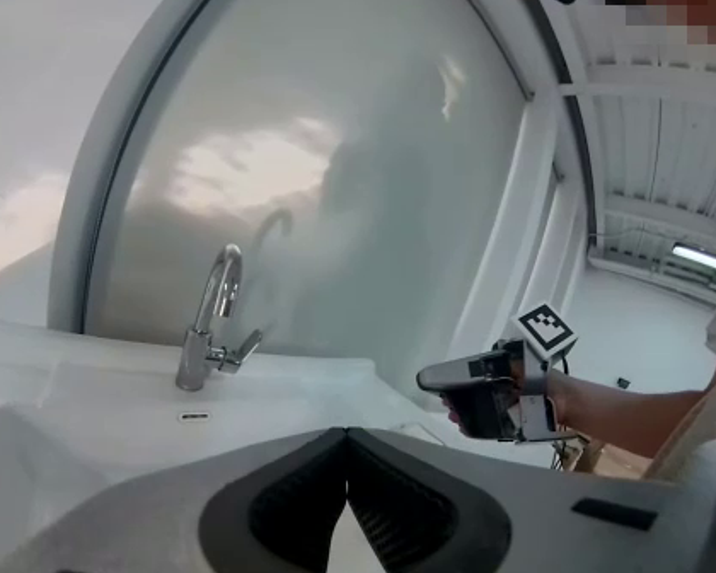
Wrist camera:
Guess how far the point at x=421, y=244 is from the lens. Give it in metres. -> Around 0.996 m.
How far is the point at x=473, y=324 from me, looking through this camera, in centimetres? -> The point at x=473, y=324 sits about 137.8 cm away.
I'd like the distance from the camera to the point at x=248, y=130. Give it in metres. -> 0.515 m, roughly.
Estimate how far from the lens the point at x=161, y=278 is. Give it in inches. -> I'd say 18.6 in.
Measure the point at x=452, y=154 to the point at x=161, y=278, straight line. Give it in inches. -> 43.5 in
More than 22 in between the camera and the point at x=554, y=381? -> no
